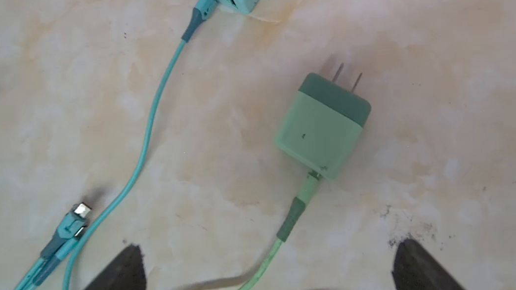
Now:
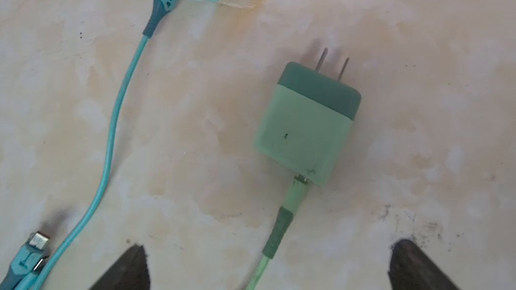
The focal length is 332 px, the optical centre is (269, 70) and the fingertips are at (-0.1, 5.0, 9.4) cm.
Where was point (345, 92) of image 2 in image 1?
[357, 102]
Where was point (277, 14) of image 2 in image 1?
[300, 29]
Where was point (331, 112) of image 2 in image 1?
[344, 119]
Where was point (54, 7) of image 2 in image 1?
[103, 8]
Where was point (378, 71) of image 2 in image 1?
[387, 86]
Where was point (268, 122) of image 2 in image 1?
[288, 123]
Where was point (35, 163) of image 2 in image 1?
[79, 144]
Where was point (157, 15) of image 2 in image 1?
[195, 22]
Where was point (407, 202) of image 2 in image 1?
[406, 204]
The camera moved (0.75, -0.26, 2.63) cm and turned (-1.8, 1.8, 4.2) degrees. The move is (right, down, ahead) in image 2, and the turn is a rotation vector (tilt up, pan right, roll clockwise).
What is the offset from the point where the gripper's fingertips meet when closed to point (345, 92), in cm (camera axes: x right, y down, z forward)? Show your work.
In image 1: (357, 102)
Lens distortion: small
Corrected for the turn = (357, 102) rotated by (1.8, -1.8, -4.2) degrees = (347, 85)
Disparity in y = 85 - 92 = -7 px, too small to triangulate
Depth ≈ 16.1 cm
Right of the camera = (x - centre x) × depth / focal length = (345 - 269) × 16.1 / 332 = 3.7 cm
Down from the camera = (y - centre y) × depth / focal length = (92 - 70) × 16.1 / 332 = 1.1 cm
Offset = (right, down, depth) - fingertips = (3.7, 1.1, 16.1) - (-0.1, 5.0, 9.4) = (3.8, -3.9, 6.7) cm
Between the fingers? no
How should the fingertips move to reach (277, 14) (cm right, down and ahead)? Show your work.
In image 1: (300, 29)
Lens distortion: small
Corrected for the turn = (300, 29) rotated by (1.8, -1.8, -4.2) degrees = (286, 17)
Disparity in x = 286 - 277 = 9 px, too small to triangulate
Depth ≈ 20.9 cm
Right of the camera ≈ 0.5 cm
Down from the camera ≈ -3.3 cm
Offset = (right, down, depth) - fingertips = (0.5, -3.3, 20.9) - (-0.1, 5.0, 9.4) = (0.6, -8.3, 11.5) cm
Between the fingers? no
